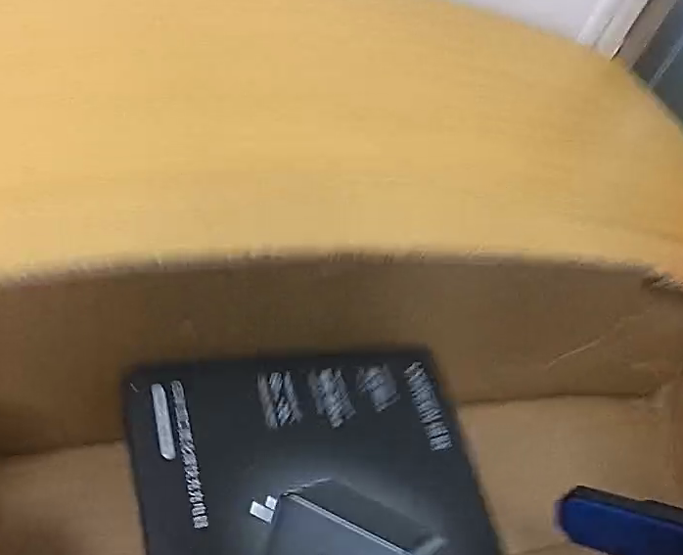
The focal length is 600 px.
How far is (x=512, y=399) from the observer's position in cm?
26.1

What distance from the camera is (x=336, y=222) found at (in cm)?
31.5

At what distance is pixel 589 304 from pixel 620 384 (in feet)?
0.26

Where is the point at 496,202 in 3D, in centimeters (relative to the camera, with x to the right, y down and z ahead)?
(9.9, -5.2, 38.2)

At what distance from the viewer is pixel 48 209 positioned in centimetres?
26.6

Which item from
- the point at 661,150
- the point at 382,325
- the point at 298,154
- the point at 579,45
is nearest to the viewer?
the point at 382,325

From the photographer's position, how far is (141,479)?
144 mm

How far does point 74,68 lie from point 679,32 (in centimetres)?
79.8

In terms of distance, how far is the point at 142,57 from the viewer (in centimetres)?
38.5

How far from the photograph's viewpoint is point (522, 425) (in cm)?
25.3

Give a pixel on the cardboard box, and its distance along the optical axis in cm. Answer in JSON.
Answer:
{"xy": [386, 310], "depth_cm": 19.6}

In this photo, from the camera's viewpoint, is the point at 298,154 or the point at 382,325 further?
the point at 298,154

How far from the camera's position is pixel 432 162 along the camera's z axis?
0.39 m

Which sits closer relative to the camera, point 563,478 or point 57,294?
point 57,294

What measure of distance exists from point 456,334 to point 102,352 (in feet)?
0.40

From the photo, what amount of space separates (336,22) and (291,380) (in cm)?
42.9

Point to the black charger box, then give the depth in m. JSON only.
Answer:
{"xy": [312, 531], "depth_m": 0.145}

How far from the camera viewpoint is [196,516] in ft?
0.46

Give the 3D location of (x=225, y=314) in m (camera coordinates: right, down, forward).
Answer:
(-0.033, 0.010, 0.172)
